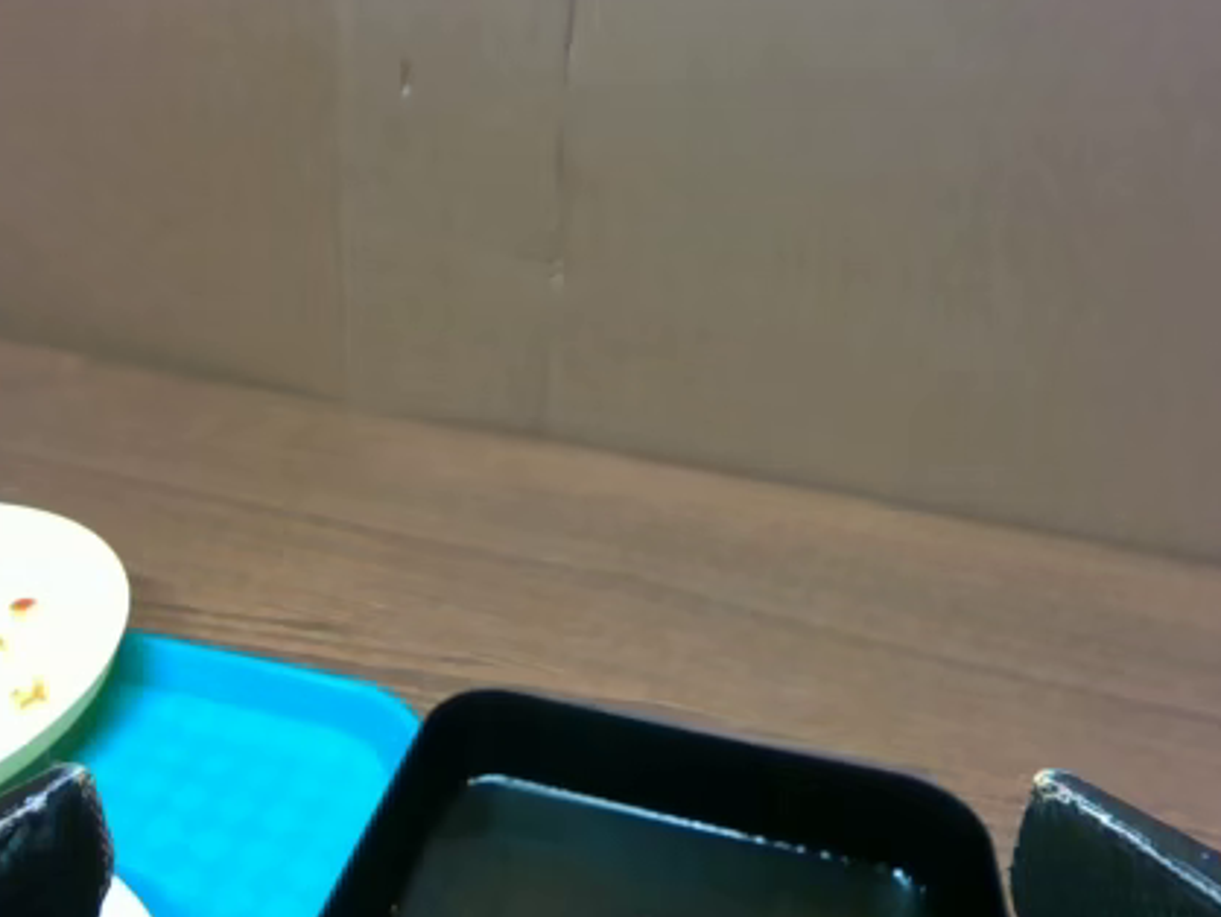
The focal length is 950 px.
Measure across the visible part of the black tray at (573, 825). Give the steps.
True size ≈ 19.2 cm
Opposite edges: (360, 846), (988, 846)
Apparent size = 988 - 360 = 628 px
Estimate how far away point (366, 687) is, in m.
0.375
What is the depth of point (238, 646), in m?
0.421
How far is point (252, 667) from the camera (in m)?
0.382
